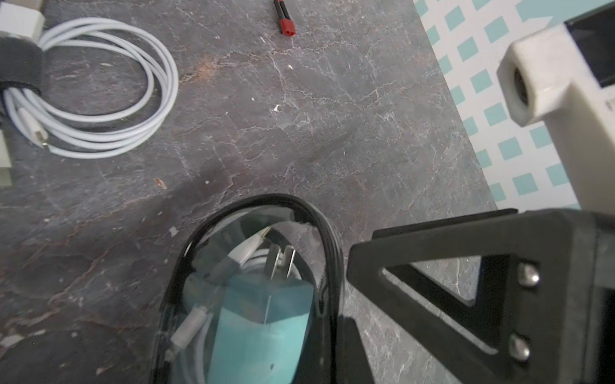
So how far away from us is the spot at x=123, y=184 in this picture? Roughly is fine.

About 15 centimetres

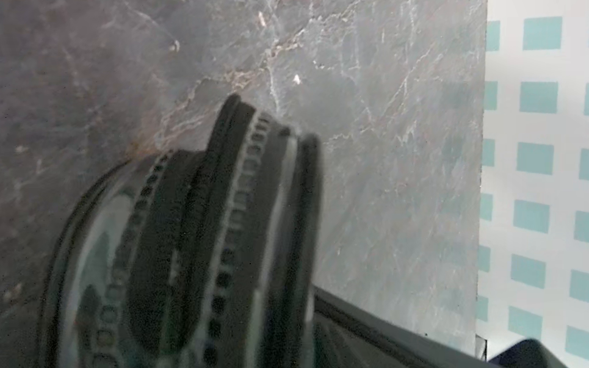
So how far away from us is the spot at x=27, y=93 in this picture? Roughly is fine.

About 7 centimetres

